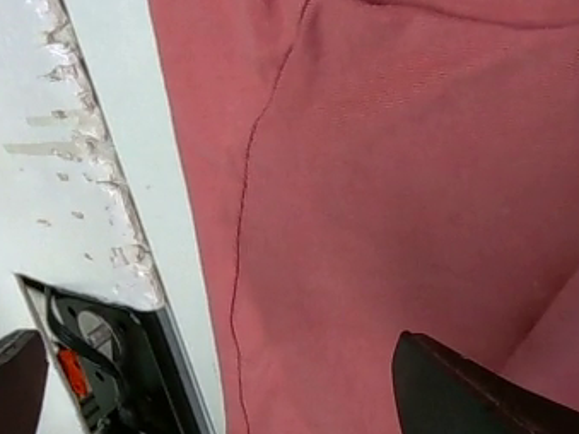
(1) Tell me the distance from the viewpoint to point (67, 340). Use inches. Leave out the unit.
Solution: 13.1
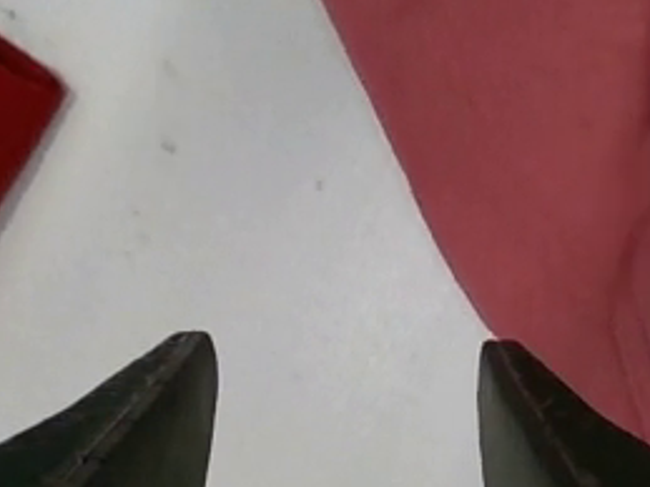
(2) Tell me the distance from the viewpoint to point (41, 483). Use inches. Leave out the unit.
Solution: 3.6
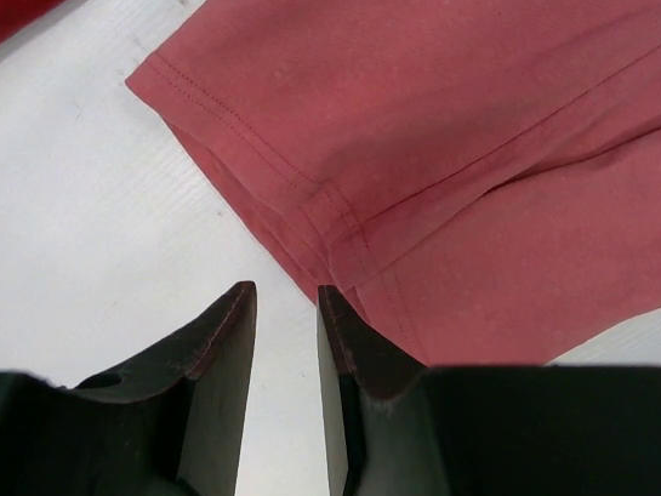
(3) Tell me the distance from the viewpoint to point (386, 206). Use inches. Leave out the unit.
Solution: 8.8
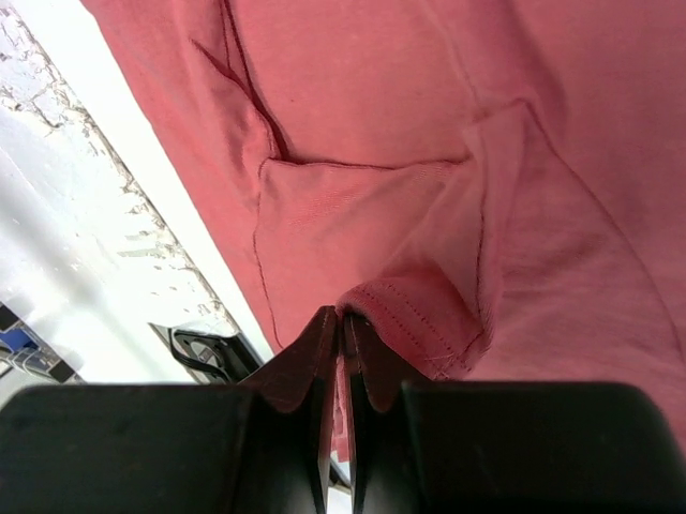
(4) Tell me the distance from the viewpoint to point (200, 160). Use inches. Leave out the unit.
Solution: 7.0
